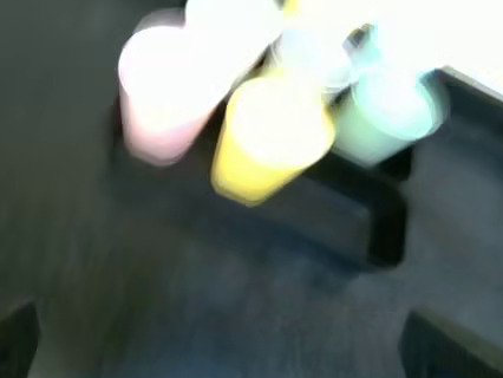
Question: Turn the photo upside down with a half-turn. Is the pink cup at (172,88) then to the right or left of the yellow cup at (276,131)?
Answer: right

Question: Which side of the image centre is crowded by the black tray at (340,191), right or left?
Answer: right

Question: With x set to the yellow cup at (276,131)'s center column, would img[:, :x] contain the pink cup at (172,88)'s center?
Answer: yes

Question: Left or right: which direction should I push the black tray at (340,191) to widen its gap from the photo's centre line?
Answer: right

